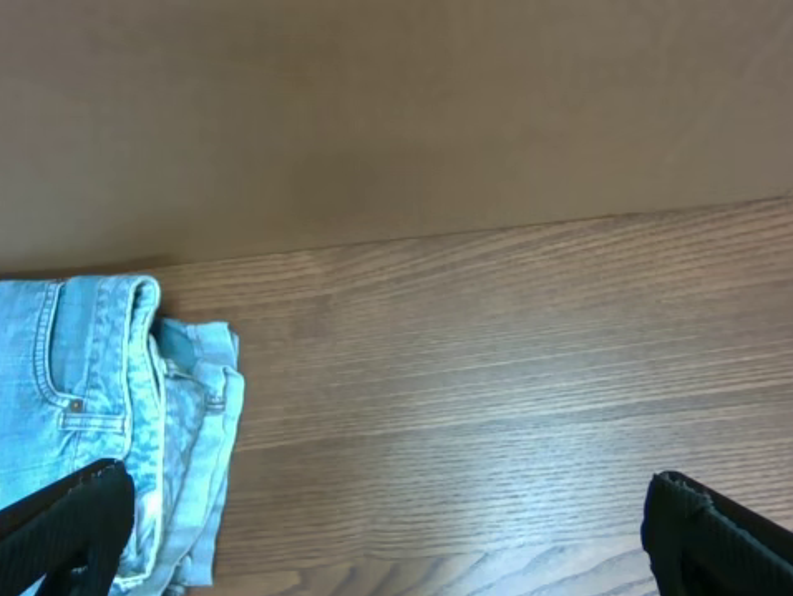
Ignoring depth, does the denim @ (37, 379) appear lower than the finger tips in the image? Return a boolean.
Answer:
False
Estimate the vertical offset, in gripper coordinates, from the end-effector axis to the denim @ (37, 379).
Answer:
15.5 centimetres down
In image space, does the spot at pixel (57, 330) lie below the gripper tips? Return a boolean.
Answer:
False
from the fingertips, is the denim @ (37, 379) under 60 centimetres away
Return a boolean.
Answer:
True
